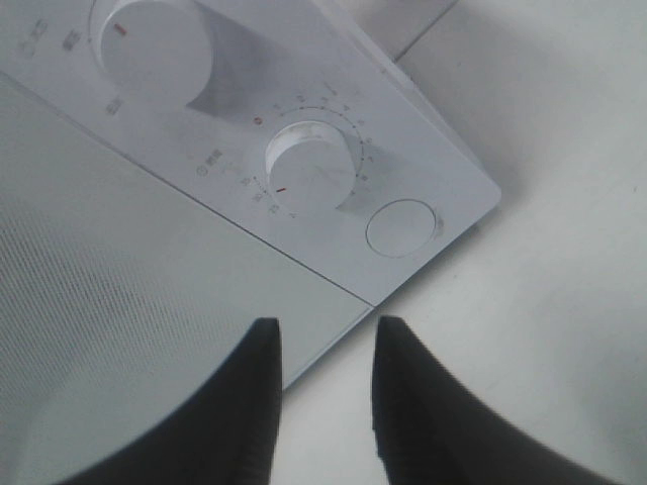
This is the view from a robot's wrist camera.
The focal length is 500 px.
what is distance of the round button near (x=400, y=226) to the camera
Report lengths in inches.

10 in

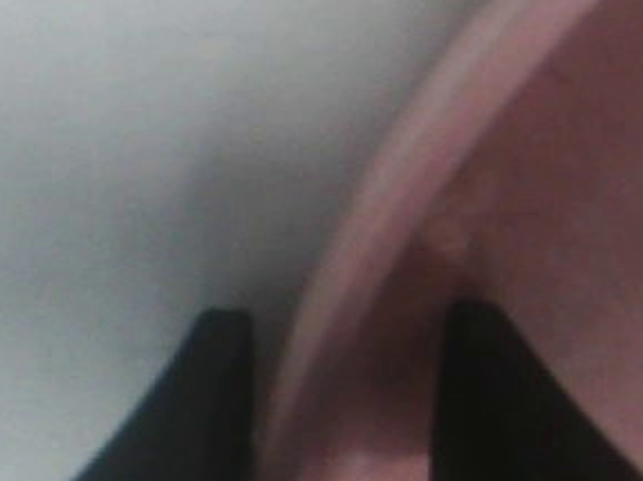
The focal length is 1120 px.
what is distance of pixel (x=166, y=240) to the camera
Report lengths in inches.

5 in

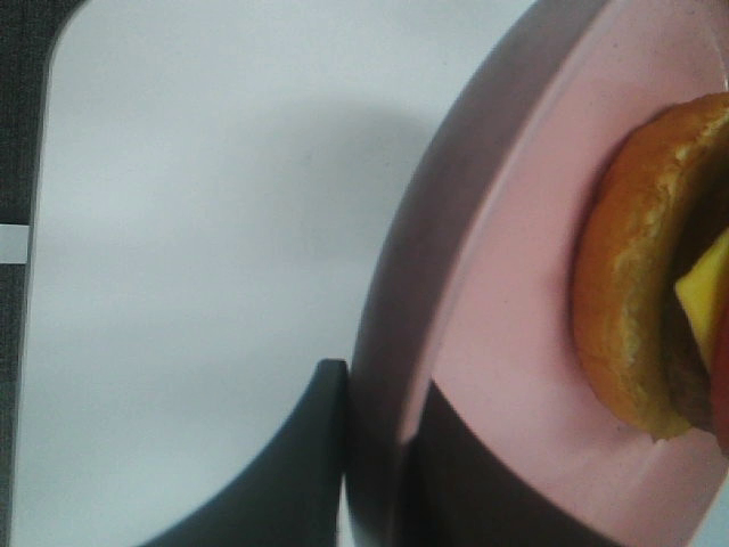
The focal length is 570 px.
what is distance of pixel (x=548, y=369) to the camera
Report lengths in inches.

7 in

